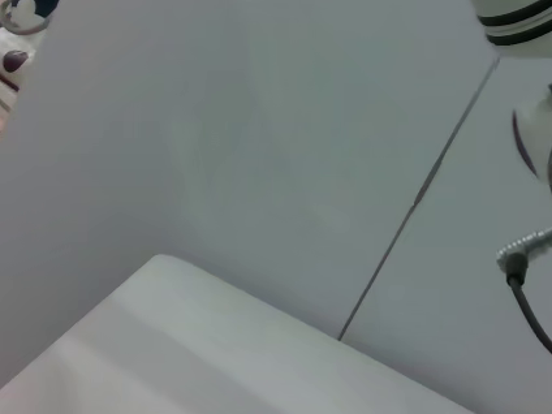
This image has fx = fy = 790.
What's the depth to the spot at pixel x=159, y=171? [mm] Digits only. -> 754
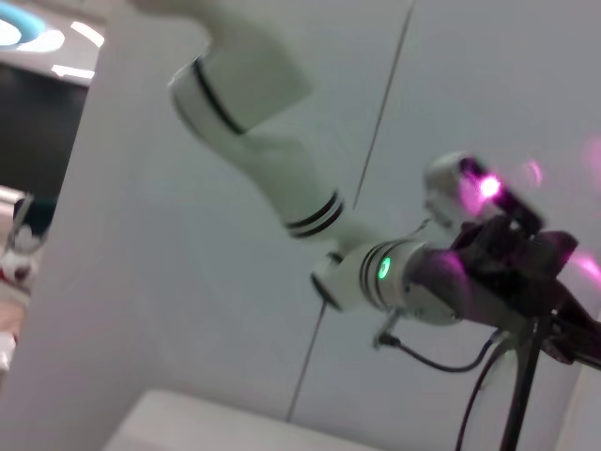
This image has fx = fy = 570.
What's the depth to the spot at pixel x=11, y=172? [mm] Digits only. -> 3342
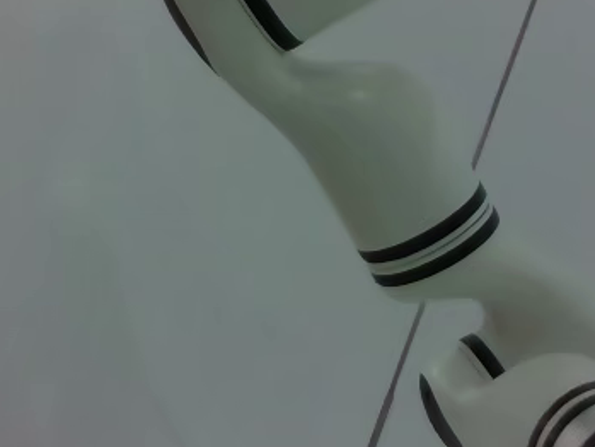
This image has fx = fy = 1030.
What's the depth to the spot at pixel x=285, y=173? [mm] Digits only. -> 725
